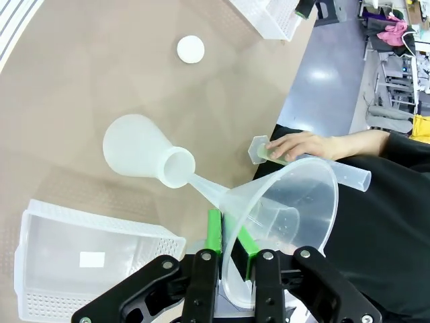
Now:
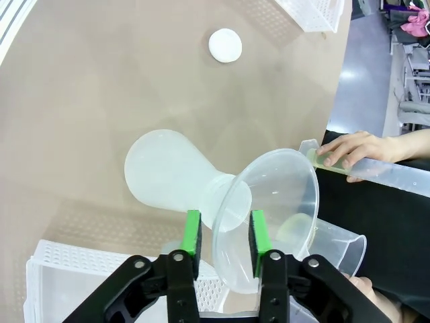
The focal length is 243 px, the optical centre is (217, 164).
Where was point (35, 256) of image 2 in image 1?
[29, 209]
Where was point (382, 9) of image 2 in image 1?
[361, 16]
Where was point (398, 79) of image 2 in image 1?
[369, 83]
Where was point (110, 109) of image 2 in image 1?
[95, 96]
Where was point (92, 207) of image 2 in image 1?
[75, 173]
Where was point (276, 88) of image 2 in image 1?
[232, 86]
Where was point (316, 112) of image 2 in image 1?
[268, 108]
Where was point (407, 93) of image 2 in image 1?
[377, 98]
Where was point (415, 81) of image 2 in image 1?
[387, 87]
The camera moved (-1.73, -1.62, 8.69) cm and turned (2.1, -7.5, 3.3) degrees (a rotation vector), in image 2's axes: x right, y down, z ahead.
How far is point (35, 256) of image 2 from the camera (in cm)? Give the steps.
Match in image 1: (29, 209)
Lens distortion: too large to triangulate
Estimated depth ≈ 19.9 cm
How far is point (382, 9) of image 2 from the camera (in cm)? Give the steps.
Match in image 1: (361, 16)
Lens distortion: too large to triangulate
Estimated depth ≈ 225.2 cm
